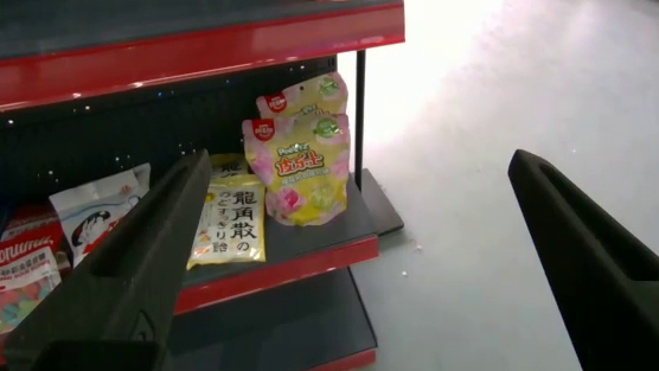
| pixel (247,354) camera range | 0.98 meters |
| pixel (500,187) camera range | 1.48 meters |
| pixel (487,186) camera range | 1.48 meters |
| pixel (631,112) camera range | 1.80 meters |
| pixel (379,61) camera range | 2.02 meters |
